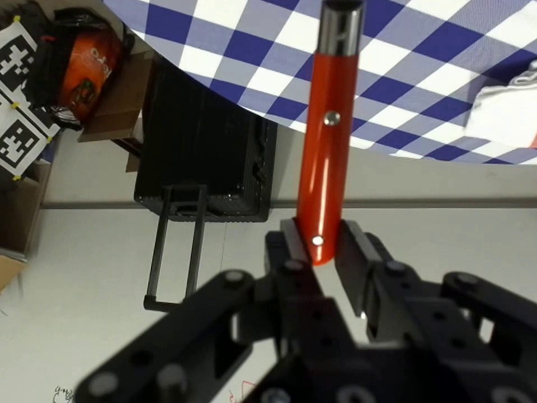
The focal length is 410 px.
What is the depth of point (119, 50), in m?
1.416
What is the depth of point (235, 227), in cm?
144.7
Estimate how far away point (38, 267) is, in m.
1.791
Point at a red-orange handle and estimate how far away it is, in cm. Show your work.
Pixel: (323, 178)
Opposite edges: (303, 156), (347, 161)
Apparent size = √((347 − 303)² + (161 − 156)²) = 44 px
Physical size ≈ 1.6 cm
Depth = focal length × physical size / apparent size = 410 × 1.6 / 44 = 14.9 cm
